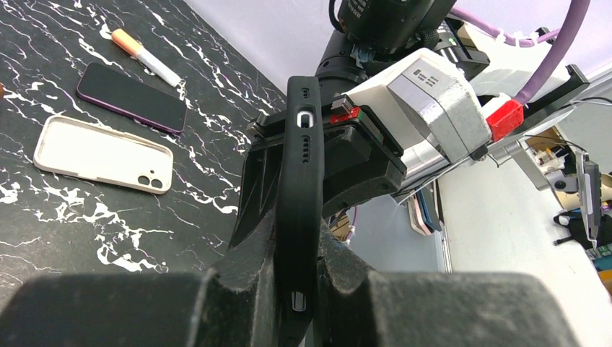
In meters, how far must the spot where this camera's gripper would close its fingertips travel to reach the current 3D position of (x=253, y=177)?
0.094

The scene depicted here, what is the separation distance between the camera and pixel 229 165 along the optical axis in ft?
1.755

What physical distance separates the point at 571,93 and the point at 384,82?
0.361 m

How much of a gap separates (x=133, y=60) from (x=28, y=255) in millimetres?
331

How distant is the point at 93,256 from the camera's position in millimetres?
339

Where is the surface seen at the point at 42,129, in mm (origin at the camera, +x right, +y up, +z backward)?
(-297, 55, -356)

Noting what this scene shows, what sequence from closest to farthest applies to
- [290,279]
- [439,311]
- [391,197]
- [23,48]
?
[439,311], [290,279], [23,48], [391,197]

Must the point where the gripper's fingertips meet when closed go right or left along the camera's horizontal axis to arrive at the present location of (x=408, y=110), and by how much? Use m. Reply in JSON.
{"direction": "right", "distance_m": 0.057}

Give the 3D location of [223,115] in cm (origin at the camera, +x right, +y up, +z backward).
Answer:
(-14.4, 11.4, -58.3)

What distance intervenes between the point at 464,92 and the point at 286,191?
0.101 metres

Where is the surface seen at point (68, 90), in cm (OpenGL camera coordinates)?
(-30.6, 11.3, -40.7)

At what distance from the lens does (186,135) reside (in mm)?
503

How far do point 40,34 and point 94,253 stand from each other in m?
0.313

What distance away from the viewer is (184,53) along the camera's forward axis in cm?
59.0

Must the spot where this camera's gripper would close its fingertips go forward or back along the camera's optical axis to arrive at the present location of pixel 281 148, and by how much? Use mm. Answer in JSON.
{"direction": "forward", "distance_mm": 69}

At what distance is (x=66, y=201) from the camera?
1.135 ft

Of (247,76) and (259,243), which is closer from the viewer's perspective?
(259,243)

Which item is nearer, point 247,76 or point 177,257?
point 177,257

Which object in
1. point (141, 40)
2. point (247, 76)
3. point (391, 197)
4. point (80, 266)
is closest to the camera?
point (80, 266)

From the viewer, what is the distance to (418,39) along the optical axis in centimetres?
22.9

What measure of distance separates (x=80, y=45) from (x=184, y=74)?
0.523 ft

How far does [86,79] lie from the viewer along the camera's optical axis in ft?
1.394

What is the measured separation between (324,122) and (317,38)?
582 millimetres

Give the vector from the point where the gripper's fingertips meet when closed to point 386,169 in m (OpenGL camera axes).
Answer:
(0.055, 0.022, -0.043)

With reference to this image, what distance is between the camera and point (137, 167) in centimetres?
41.8

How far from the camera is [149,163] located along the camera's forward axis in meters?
0.433
